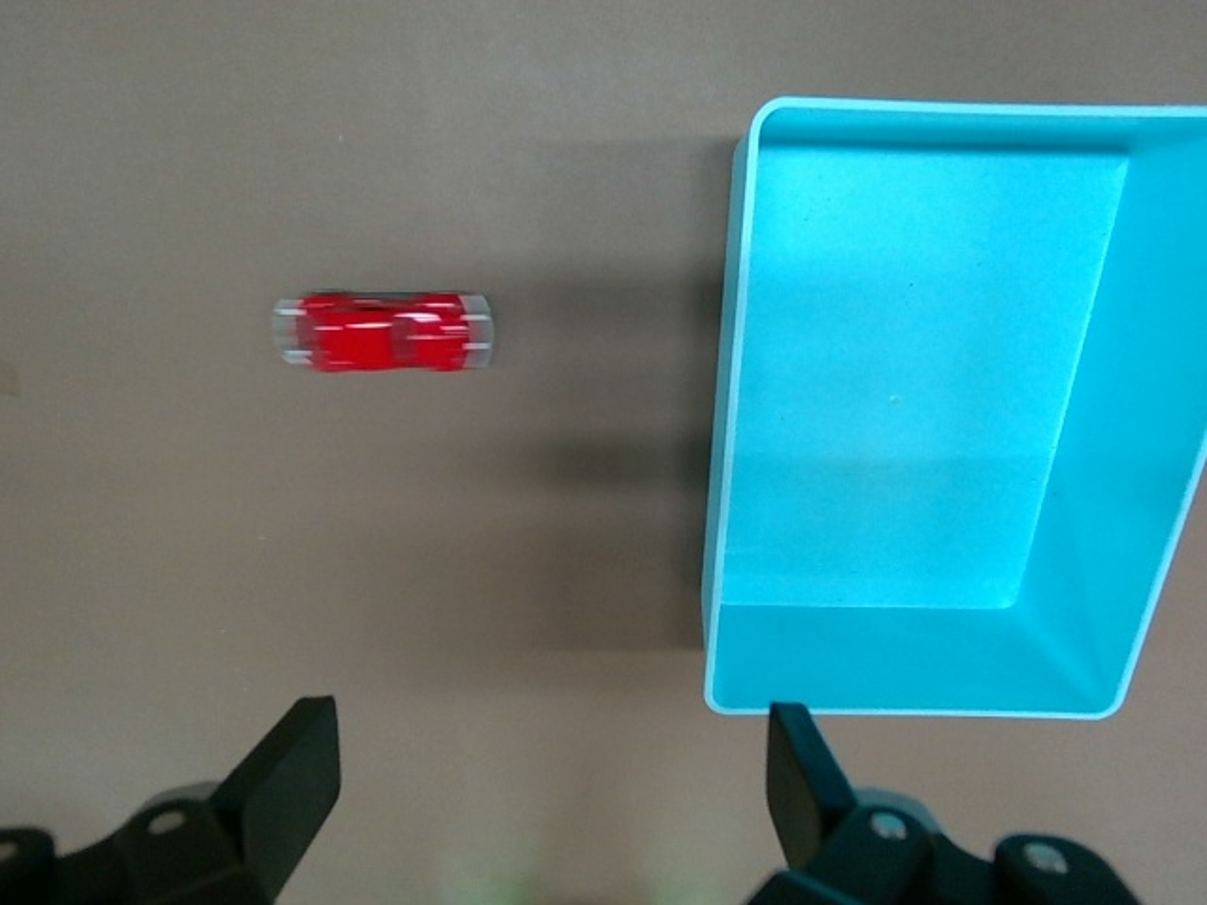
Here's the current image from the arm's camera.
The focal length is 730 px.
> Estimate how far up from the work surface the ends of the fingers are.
303 mm
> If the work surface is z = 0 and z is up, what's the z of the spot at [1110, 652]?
84 mm
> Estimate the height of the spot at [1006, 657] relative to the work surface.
50 mm
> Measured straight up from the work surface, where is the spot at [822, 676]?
71 mm
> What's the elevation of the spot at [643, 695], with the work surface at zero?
0 mm
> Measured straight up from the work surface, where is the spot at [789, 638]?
33 mm
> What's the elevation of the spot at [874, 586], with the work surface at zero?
0 mm
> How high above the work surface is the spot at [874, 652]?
47 mm
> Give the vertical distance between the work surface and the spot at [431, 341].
21 mm
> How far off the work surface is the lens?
435 mm
